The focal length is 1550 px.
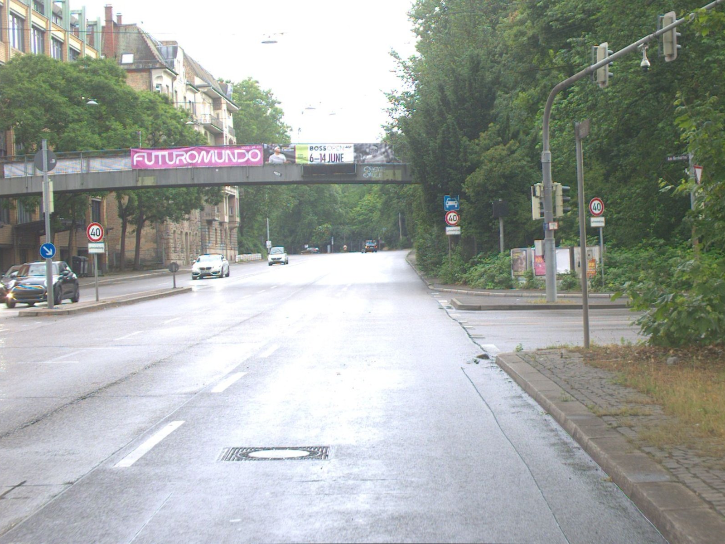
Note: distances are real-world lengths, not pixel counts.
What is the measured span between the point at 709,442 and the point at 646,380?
537cm

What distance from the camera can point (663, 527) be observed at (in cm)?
834

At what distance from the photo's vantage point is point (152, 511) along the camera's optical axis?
9.30 meters

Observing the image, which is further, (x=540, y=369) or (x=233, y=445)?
(x=540, y=369)

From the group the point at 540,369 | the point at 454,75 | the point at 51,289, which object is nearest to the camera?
the point at 540,369

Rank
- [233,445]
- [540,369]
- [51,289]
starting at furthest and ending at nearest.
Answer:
1. [51,289]
2. [540,369]
3. [233,445]

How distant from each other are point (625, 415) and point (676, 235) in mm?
43340

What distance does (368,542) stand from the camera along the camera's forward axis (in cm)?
823

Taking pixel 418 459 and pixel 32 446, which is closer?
pixel 418 459

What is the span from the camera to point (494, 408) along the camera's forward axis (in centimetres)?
1524

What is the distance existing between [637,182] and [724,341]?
144 feet

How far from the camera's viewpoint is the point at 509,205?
56.8 m

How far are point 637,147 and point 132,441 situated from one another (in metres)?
50.5

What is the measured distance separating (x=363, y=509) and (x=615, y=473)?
1998 mm

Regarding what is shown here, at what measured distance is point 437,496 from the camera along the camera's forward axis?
9.64 metres

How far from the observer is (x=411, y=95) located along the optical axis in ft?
224

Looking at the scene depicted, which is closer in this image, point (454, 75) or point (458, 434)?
point (458, 434)

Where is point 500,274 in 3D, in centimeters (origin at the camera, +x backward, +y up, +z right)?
(-5441, -11, 485)

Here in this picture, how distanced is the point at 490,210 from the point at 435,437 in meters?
46.2

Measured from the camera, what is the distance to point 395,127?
228 feet

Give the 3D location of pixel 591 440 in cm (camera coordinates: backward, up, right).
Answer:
(-1187, -128, 175)

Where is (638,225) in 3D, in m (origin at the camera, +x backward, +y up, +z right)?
(-54.93, 1.62, 9.78)

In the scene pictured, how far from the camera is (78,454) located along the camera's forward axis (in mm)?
12093
